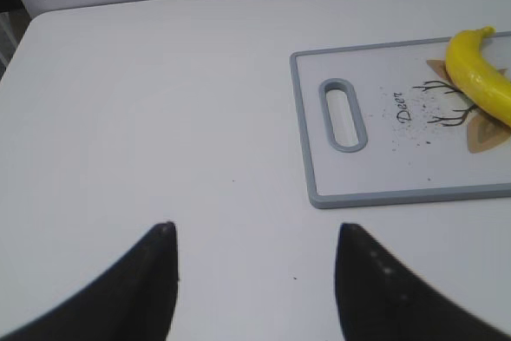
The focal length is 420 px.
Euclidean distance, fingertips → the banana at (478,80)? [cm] 40.2 cm.
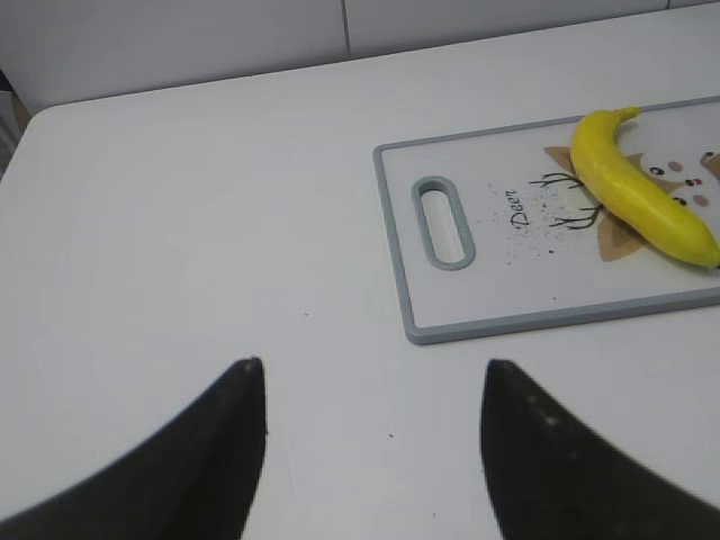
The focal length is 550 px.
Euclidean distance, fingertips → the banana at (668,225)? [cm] 36.8 cm.
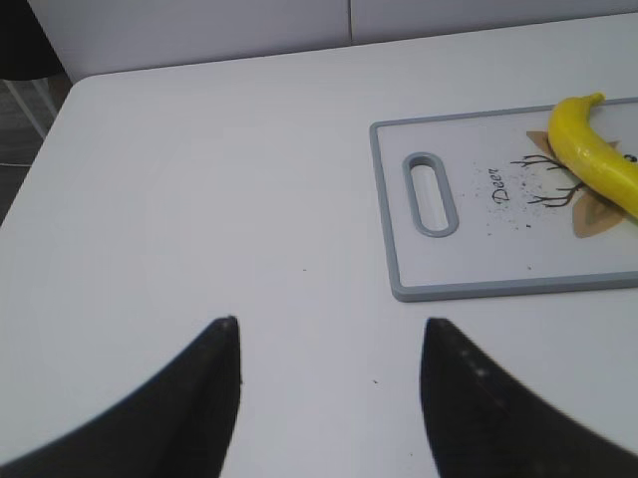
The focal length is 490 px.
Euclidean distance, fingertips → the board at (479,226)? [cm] 34.5 cm.
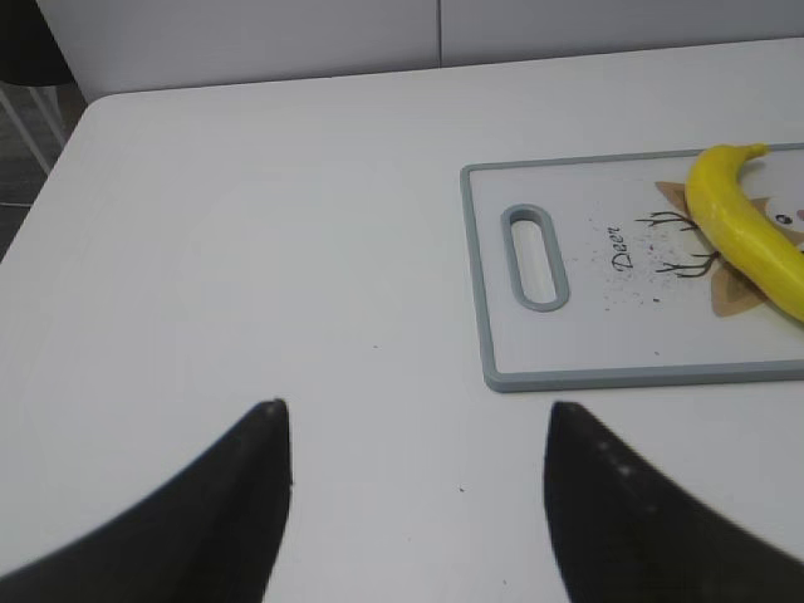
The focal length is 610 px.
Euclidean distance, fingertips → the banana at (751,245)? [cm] 38.6 cm.
